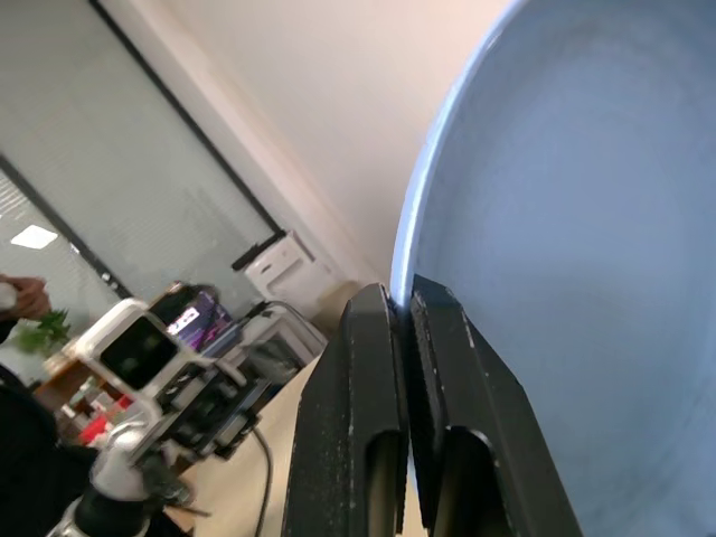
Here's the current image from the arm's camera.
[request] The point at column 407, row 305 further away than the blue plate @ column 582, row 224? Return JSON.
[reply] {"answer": false}
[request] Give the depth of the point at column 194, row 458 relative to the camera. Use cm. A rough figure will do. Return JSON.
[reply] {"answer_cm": 28}
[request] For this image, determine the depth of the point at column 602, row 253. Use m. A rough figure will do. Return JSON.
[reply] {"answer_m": 0.13}
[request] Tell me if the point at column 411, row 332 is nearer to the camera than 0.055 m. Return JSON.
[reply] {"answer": false}
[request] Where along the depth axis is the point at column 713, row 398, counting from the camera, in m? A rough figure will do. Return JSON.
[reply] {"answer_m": 0.15}
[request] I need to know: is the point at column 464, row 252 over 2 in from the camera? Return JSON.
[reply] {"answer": true}
